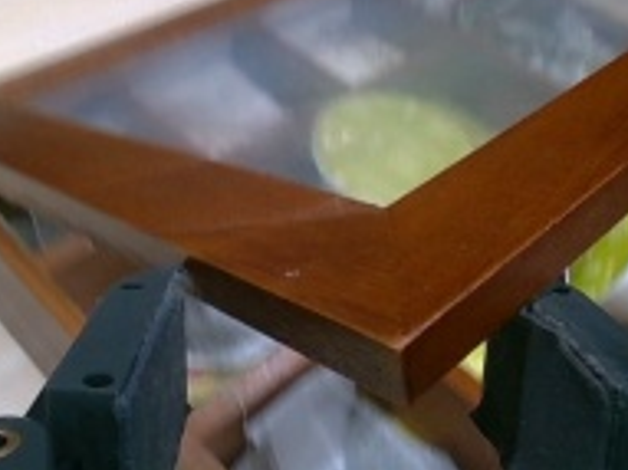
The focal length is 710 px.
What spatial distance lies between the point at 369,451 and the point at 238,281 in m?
0.09

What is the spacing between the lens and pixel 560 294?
94mm

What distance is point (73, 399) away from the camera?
0.230 feet

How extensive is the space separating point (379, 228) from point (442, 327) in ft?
0.07

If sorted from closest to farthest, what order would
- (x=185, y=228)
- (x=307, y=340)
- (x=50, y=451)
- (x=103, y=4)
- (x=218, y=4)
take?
(x=50, y=451), (x=307, y=340), (x=185, y=228), (x=218, y=4), (x=103, y=4)

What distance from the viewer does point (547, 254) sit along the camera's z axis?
0.09m

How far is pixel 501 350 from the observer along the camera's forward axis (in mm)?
94

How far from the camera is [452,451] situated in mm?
173

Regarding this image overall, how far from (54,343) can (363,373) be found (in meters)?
0.13

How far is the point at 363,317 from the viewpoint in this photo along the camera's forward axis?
8.1 cm

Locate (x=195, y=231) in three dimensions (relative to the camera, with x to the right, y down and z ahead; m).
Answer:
(-0.018, 0.000, 0.107)

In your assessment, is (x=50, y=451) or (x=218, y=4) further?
(x=218, y=4)

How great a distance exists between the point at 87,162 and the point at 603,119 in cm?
10.7

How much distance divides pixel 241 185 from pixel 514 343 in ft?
0.18

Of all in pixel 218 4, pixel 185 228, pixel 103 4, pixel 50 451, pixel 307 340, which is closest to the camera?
pixel 50 451

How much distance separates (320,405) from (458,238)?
0.09 m

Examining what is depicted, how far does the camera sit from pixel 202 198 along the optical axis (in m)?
0.12

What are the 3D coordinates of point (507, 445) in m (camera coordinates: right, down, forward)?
(0.025, 0.028, 0.093)

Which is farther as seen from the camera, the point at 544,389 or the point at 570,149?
the point at 570,149

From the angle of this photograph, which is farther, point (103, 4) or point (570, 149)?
point (103, 4)

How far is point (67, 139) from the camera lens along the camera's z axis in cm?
17.6

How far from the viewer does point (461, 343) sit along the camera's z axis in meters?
0.08

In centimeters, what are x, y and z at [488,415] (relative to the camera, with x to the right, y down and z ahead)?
(2.4, 2.5, 9.8)
